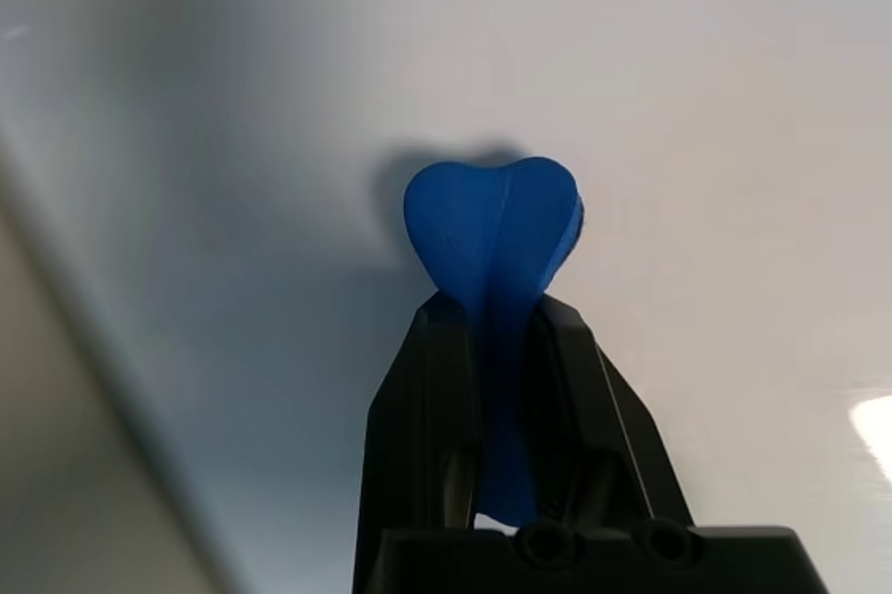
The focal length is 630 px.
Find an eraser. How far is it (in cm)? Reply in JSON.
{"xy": [496, 229], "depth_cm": 12.8}
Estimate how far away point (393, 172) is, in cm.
14.9
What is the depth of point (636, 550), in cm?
6.7
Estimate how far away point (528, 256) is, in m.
0.127
